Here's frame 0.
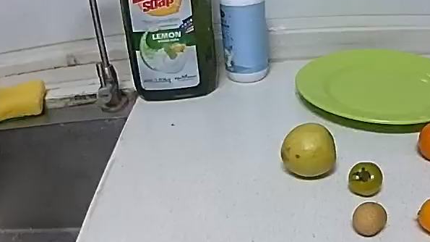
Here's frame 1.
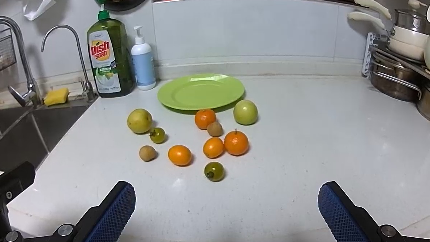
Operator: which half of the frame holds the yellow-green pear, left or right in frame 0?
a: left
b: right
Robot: b
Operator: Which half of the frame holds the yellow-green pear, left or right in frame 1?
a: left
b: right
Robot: a
